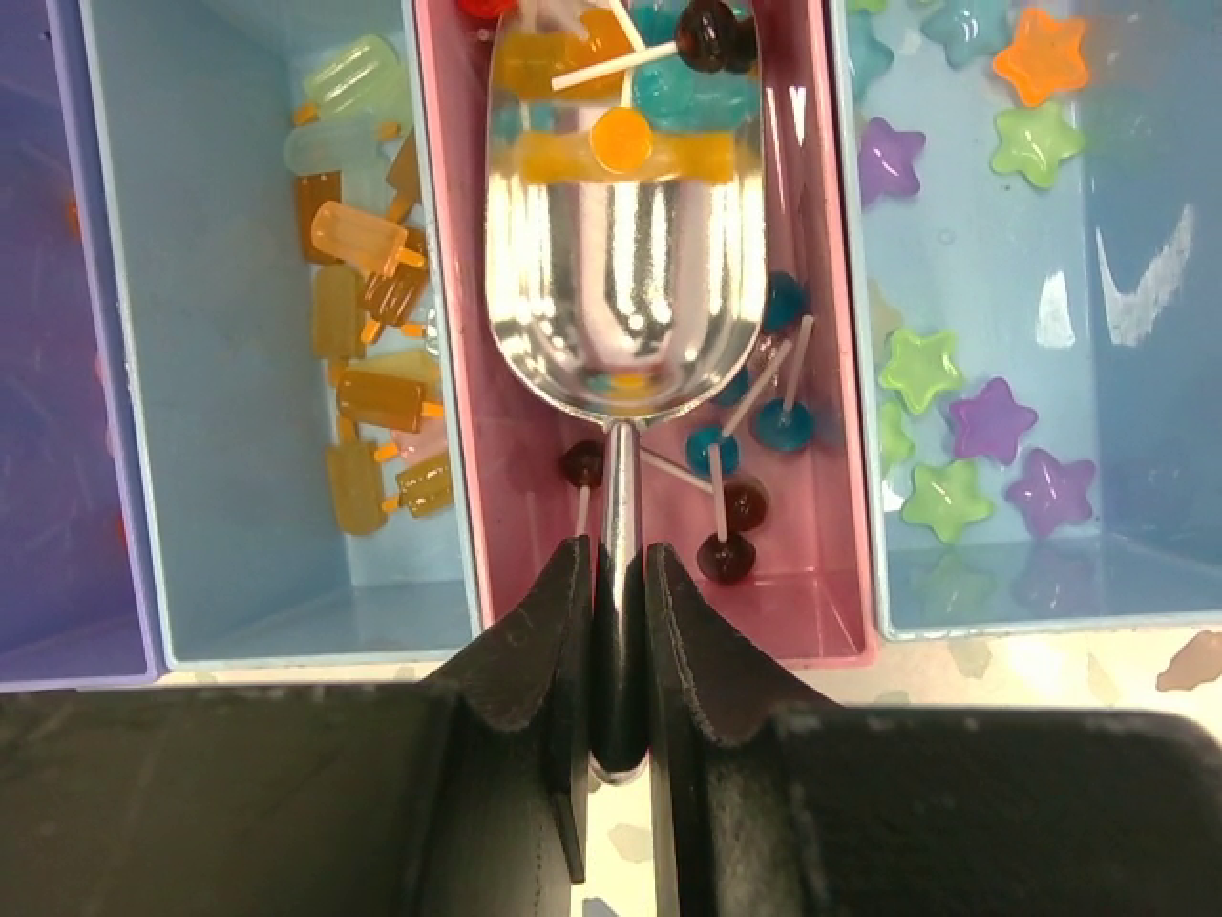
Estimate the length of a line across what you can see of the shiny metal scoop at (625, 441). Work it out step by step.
True size ≈ 10.6 cm
Edge pixels: (625, 182), (625, 774)
Size in the image = 774 − 182 = 592 px
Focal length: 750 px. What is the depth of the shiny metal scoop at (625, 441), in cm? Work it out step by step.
Distance = focal length × true size / size in the image = 750 × 10.6 / 592 = 13.4 cm
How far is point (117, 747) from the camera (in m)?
0.033
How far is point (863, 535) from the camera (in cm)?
13.8
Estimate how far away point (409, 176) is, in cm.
21.1
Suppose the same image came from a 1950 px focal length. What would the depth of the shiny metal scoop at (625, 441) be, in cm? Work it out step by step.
Distance = focal length × true size / size in the image = 1950 × 10.6 / 592 = 34.9 cm
